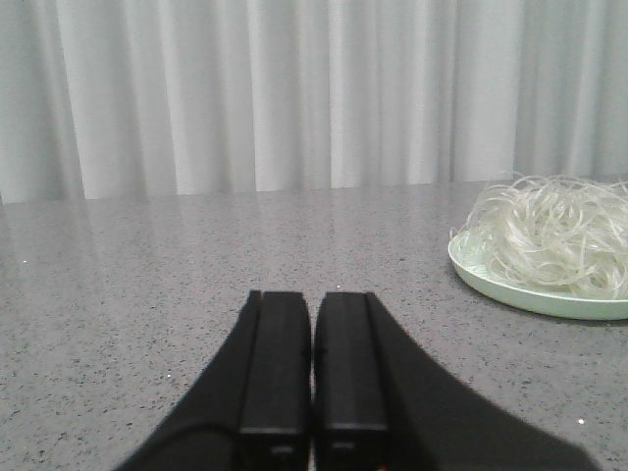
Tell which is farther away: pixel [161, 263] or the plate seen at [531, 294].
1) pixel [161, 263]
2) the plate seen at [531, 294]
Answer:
1
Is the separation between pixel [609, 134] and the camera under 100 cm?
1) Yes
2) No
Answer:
1
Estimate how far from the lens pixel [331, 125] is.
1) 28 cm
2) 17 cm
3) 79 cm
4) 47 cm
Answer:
3
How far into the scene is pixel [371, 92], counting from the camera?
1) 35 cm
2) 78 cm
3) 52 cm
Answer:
2
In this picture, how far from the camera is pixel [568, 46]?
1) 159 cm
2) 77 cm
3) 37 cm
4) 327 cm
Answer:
2
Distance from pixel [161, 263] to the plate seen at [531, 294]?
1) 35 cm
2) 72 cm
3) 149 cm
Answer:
1
